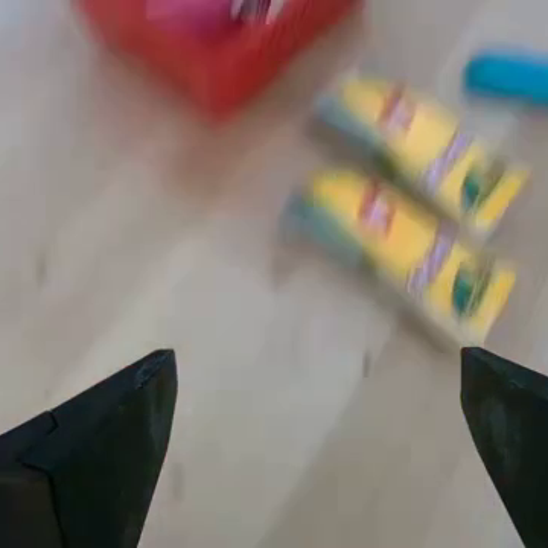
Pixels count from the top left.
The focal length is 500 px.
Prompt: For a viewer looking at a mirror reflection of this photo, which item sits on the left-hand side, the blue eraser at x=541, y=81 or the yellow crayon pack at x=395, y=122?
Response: the blue eraser

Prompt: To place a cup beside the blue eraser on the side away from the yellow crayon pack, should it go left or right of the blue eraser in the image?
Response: right

